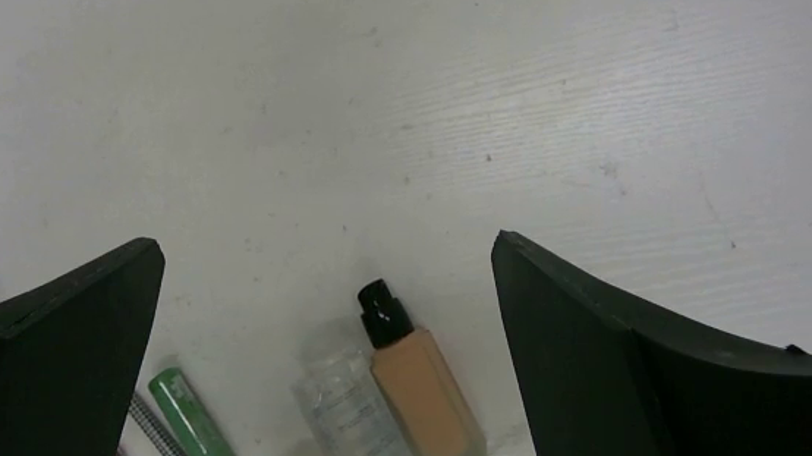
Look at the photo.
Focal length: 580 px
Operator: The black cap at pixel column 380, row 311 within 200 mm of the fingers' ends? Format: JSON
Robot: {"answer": true}
